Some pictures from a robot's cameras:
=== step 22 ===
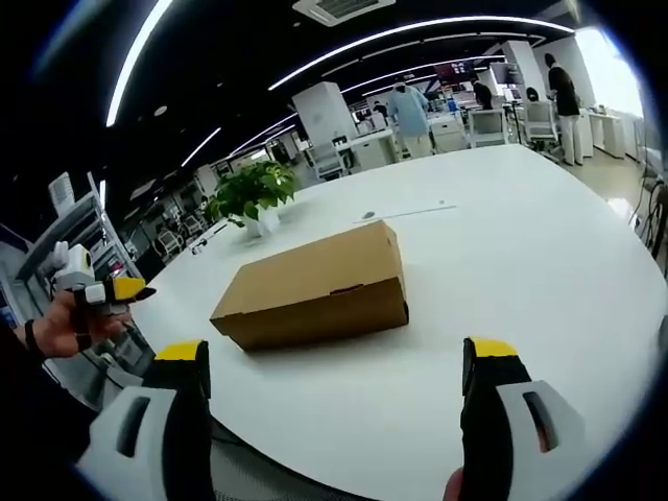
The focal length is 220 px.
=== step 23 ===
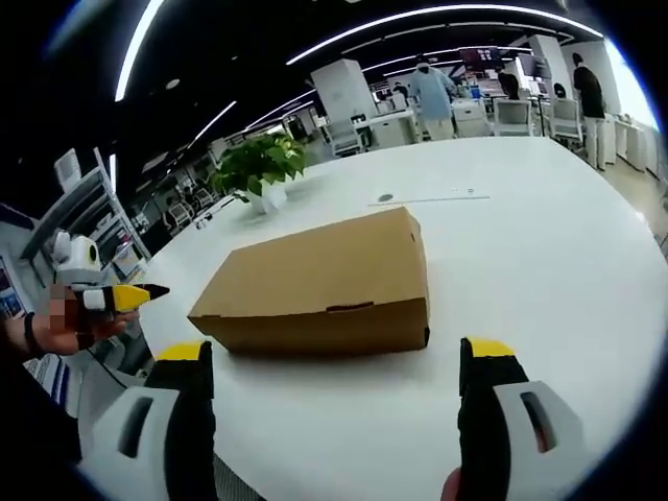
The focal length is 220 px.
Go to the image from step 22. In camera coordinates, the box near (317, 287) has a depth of twenty-seven centimetres.
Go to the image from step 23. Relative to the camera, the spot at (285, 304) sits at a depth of twenty centimetres.
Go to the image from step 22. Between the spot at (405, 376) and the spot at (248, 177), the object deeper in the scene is the spot at (248, 177).
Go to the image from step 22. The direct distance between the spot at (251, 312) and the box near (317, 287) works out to ten centimetres.
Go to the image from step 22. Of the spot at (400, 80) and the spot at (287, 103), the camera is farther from the spot at (287, 103).
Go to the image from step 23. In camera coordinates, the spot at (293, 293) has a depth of twenty-one centimetres.
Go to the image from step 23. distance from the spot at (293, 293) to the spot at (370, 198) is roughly forty-one centimetres
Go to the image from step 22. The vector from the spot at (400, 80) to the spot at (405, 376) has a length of three hundred two centimetres.
